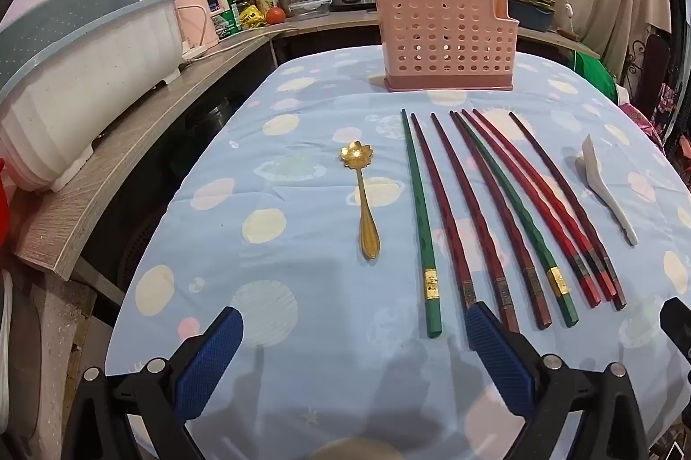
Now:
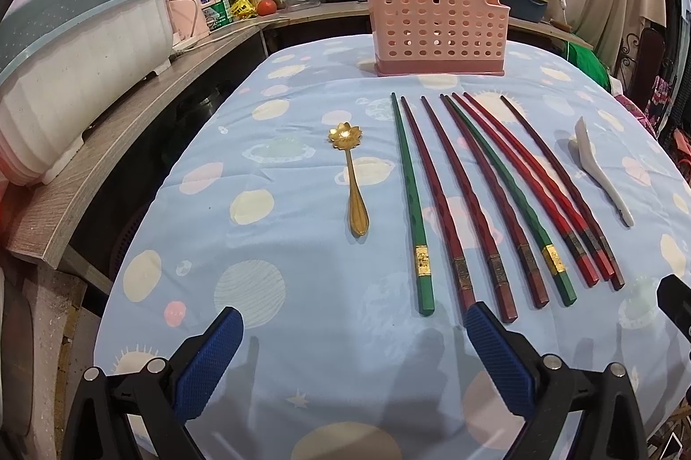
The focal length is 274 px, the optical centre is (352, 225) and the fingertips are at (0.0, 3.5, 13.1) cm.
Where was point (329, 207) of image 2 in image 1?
[340, 228]
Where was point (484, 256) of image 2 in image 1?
[491, 280]
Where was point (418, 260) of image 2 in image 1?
[427, 284]
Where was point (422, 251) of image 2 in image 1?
[431, 274]
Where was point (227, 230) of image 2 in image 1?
[239, 249]
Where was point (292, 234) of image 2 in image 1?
[304, 255]
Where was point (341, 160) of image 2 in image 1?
[352, 179]
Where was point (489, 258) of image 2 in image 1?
[495, 281]
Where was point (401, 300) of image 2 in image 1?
[409, 323]
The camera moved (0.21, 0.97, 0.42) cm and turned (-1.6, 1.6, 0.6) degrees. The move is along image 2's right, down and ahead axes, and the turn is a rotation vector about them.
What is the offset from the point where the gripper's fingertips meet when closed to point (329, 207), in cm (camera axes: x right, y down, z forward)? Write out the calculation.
Same point in image 1: (340, 228)
Lens distortion: small
With the camera's turn undone = (340, 228) rotated by (1.6, -1.6, -0.6) degrees = (332, 221)
Disparity in y = 221 − 207 = 14 px
Pixels from centre = 221 − 225 = -4 px
Depth = (focal length × move down − pixels from centre × move ahead) ÷ disparity = (274 × 0.97 − (-4) × 0.42) ÷ 14 = (265.78 − (-1.68)) ÷ 14 = 267.46 ÷ 14 = 19.1 cm
Right of the camera = (x − centre x) × depth ÷ focal length = (329 − 352) × 19.1 ÷ 274 = -1.6 cm
Down from the camera = (y − centre y) × depth ÷ focal length = (207 − 225) × 19.1 ÷ 274 = -1.3 cm
From the fingertips = (right, down, depth) − fingertips = (-1.6, -1.3, 19.1) − (0.0, 3.5, 13.1) = (-1.6, -4.8, 6.0) cm
Between the fingers? no
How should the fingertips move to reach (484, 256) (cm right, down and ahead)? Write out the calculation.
Same point in image 1: (491, 280)
Lens distortion: too large to triangulate
Depth ≈ 14.7 cm
Right of the camera ≈ 7.8 cm
Down from the camera ≈ 1.8 cm
From the fingertips = (right, down, depth) − fingertips = (7.8, 1.8, 14.7) − (0.0, 3.5, 13.1) = (7.8, -1.7, 1.6) cm
Between the fingers? no
